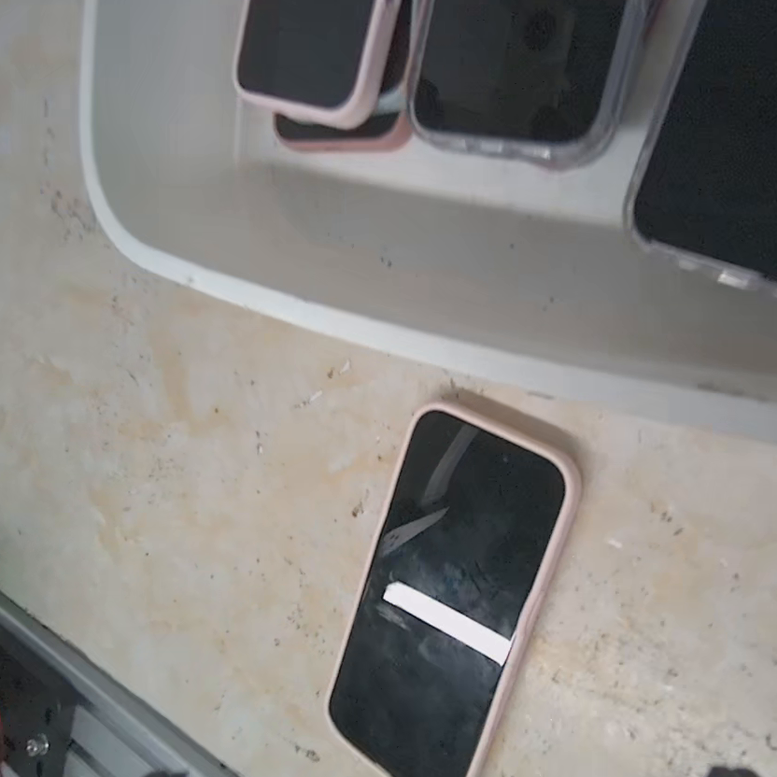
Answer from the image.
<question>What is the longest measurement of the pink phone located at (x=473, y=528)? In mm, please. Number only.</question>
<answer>150</answer>
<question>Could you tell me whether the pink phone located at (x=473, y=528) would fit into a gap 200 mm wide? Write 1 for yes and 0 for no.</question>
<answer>1</answer>
